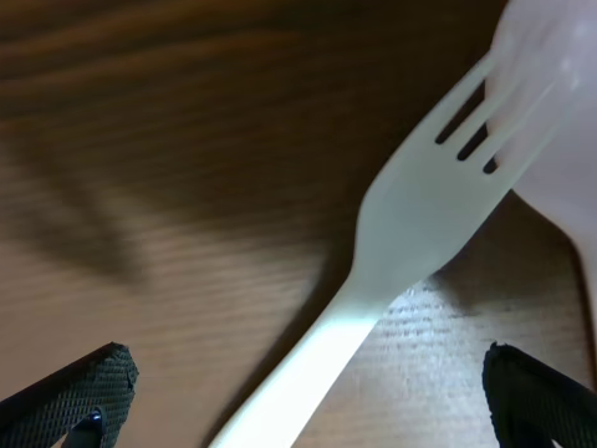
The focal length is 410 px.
Which appears later when sweeping across the photo from right to left, the white fork located at x=432, y=198 or the glossy white plastic spoon located at x=592, y=182?
the white fork
With 12 o'clock as straight ahead, which is closer to the direction of the white fork located at x=432, y=198 for a viewer at the camera looking where it looks: 9 o'clock or 3 o'clock?
3 o'clock
If the gripper is at the image centre, which way, right or left, must it move in the image to get away from the glossy white plastic spoon located at x=592, y=182?
left
